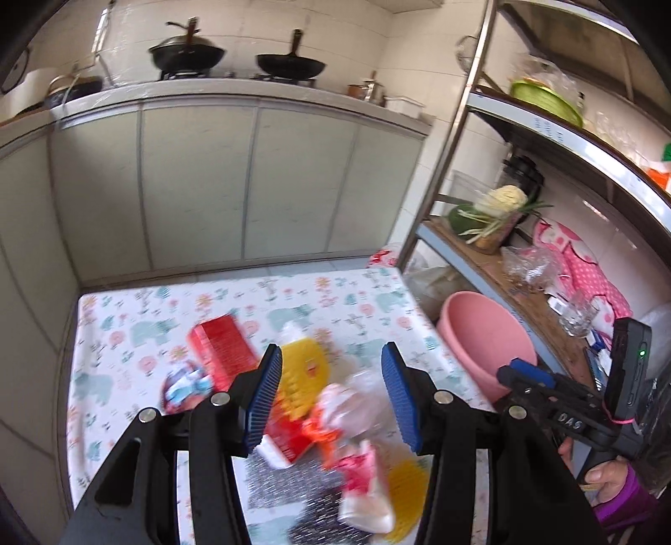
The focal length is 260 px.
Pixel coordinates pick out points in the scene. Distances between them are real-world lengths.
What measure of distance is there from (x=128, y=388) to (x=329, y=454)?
215mm

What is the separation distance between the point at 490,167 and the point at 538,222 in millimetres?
312

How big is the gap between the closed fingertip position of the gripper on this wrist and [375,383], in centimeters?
12.0

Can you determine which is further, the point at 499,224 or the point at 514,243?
the point at 514,243

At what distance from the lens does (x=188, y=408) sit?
6.81 inches

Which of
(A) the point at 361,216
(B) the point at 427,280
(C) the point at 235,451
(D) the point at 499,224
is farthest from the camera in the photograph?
(A) the point at 361,216

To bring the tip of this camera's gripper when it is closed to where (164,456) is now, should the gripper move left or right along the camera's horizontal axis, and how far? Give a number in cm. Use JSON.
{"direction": "left", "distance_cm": 4.9}

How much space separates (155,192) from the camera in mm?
685

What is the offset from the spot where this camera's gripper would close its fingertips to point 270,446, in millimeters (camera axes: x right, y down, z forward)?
(-49, 91, 40)

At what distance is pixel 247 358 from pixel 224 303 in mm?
142

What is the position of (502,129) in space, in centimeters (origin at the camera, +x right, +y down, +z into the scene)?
(52.0, -47.7, 55.8)

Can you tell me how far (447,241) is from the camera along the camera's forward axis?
0.598 meters

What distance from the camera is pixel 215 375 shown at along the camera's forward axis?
0.602 feet

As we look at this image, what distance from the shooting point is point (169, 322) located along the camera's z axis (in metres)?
0.273

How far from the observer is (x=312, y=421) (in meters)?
0.192

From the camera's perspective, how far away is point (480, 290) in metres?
0.534

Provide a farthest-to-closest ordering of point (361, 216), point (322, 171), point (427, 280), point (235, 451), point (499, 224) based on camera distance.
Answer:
point (361, 216) > point (322, 171) > point (427, 280) > point (499, 224) > point (235, 451)

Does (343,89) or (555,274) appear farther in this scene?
(343,89)

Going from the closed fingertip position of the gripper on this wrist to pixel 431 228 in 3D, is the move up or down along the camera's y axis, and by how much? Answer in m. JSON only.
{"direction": "up", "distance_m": 0.185}

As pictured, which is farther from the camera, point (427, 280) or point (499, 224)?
point (427, 280)

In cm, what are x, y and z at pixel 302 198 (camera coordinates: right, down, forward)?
(-12.3, -34.6, 98.9)

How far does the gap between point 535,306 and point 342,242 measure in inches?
36.88

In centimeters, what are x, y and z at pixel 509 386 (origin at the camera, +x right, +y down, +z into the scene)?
(16.4, 9.5, 18.6)

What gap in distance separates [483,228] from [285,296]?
1.657 ft

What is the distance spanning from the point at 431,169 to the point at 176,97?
1.070m

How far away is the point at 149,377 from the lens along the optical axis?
213mm

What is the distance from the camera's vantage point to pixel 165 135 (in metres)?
0.581
